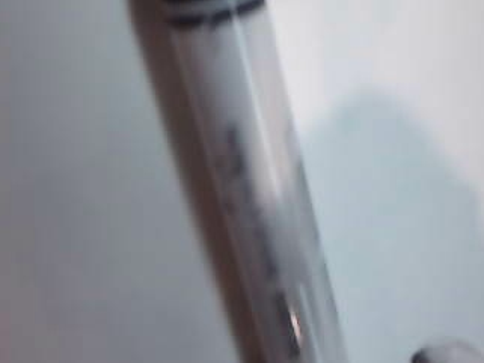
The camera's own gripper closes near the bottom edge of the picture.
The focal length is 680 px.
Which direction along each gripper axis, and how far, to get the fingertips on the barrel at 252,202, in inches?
right 0.3 inches, up 0.2 inches, forward 1.0 inches
